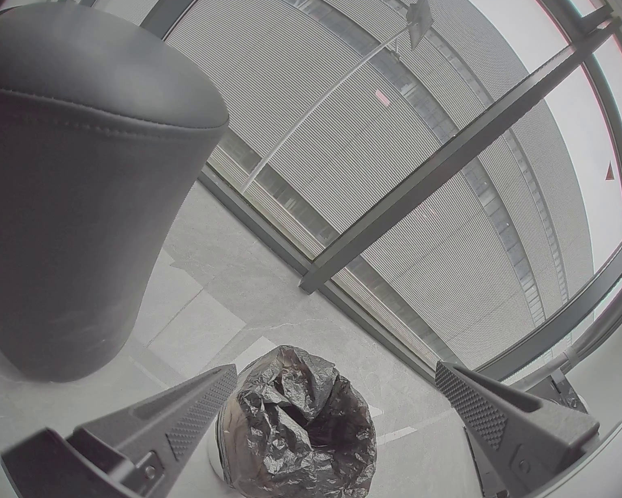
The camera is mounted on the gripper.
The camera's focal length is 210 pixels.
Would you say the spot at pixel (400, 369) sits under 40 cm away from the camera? No
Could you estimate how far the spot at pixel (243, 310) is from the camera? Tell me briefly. Roughly 61.9 cm.
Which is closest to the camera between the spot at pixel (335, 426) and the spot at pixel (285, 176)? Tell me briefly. Looks like the spot at pixel (335, 426).
